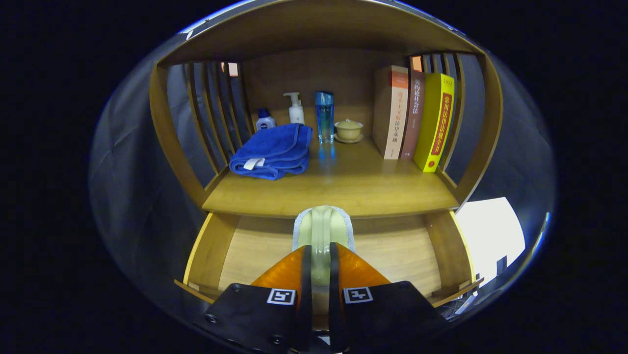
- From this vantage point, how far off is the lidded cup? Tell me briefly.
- 41.8 cm or so.
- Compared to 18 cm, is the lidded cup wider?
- nope
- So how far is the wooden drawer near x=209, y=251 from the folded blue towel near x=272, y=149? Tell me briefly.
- 28.9 cm or so.
